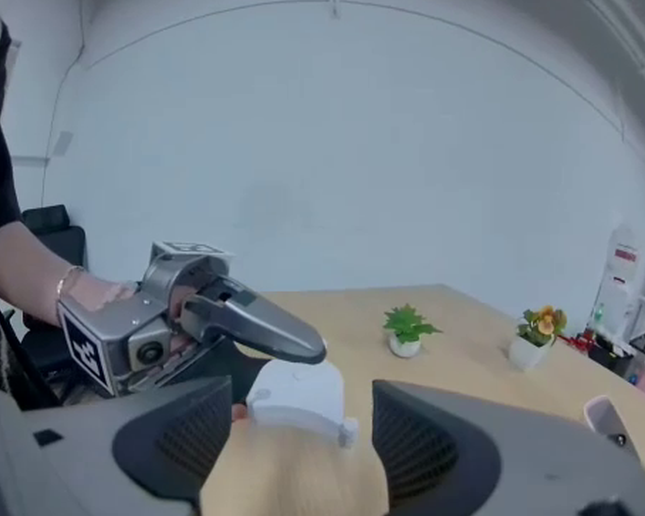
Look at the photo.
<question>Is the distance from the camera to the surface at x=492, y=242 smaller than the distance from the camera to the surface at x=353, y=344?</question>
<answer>Nope.</answer>
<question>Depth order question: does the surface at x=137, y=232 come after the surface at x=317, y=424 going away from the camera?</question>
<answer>Yep.</answer>
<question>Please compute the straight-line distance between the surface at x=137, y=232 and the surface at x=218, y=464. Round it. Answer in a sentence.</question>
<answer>The 3D distance between the surface at x=137, y=232 and the surface at x=218, y=464 comes to 126 centimeters.</answer>
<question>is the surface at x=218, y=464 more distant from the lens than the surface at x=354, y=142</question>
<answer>Nope.</answer>
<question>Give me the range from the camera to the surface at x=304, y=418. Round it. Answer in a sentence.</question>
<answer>Judging by eye, the surface at x=304, y=418 is 10 centimeters from the camera.</answer>
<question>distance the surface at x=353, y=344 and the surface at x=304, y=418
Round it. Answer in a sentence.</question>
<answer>The actual distance between the surface at x=353, y=344 and the surface at x=304, y=418 is close to 37 centimeters.</answer>
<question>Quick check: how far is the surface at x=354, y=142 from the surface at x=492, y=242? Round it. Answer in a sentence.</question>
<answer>The 3D distance between the surface at x=354, y=142 and the surface at x=492, y=242 comes to 86 centimeters.</answer>
